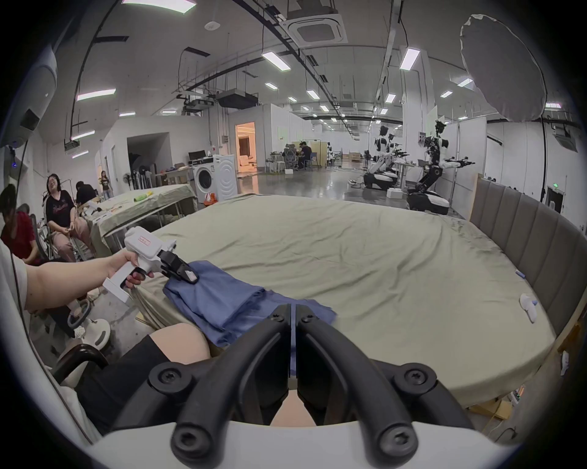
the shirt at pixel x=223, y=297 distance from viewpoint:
0.356 meters.
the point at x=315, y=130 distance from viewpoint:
7.327 meters.
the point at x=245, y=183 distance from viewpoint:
4.876 meters.
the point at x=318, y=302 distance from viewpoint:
0.398 meters.
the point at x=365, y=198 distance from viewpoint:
3.193 meters.
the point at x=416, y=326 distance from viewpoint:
0.298 meters.
